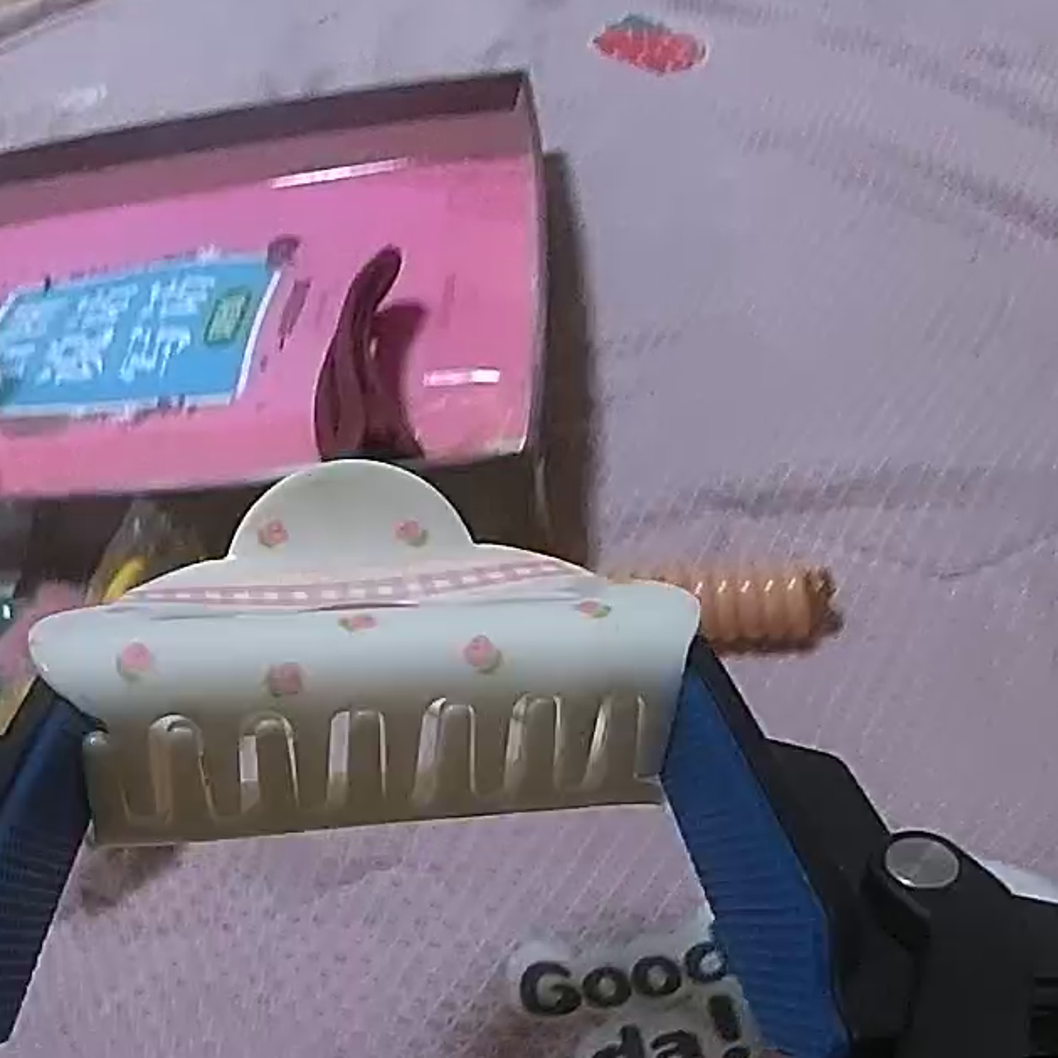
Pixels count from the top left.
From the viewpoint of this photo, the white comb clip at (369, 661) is 0.107 metres away.
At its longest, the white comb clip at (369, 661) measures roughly 0.072 metres.
